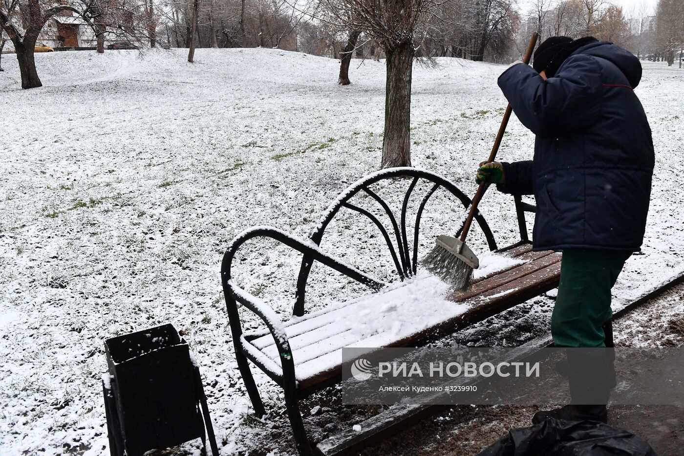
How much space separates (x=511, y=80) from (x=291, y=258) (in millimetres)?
2929

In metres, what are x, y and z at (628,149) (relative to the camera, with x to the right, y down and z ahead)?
(1.19, -0.33, 2.03)

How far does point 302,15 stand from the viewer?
6.73m

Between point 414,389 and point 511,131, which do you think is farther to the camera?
point 511,131

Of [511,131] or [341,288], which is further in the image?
[511,131]

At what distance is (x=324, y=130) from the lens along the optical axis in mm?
10641

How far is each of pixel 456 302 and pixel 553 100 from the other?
1.22 metres

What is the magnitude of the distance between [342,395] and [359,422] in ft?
0.90

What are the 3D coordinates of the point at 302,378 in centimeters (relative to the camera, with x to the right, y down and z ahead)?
(-17, 67, 216)

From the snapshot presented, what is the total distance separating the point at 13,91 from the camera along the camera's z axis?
18.7m

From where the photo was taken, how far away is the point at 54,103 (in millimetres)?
16031

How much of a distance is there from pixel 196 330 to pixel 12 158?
786 centimetres

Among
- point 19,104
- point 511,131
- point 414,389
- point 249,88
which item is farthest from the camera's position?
point 249,88

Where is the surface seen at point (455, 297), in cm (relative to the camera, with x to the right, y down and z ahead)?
(65, 40, 280)

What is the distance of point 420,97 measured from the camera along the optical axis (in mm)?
16719

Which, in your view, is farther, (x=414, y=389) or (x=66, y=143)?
(x=66, y=143)

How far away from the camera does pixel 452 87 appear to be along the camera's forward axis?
21484 mm

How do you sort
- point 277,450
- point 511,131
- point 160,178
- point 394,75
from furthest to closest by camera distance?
point 511,131 → point 160,178 → point 394,75 → point 277,450

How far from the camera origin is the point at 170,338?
239cm

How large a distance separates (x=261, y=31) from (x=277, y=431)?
44551mm

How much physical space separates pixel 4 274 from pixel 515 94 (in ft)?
15.3

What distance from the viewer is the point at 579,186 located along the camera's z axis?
6.88 feet

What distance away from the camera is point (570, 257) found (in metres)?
2.17
